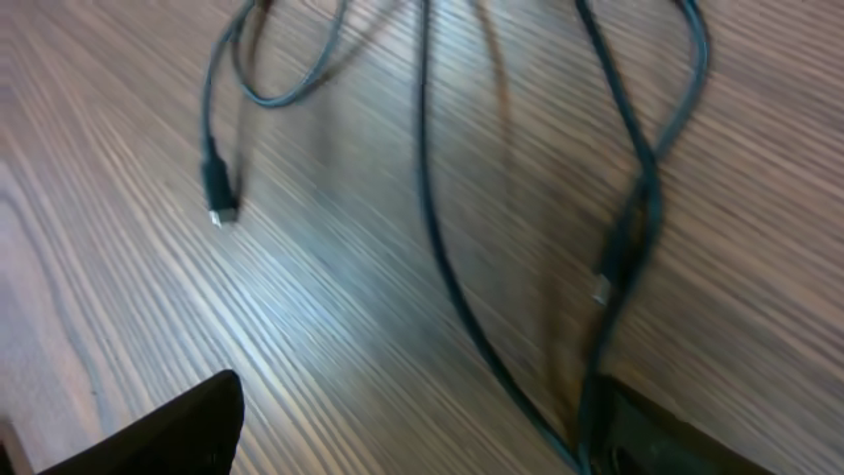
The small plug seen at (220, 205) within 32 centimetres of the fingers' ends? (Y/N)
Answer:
Y
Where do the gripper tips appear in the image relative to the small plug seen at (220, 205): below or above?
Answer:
below
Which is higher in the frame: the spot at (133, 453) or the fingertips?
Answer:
the fingertips
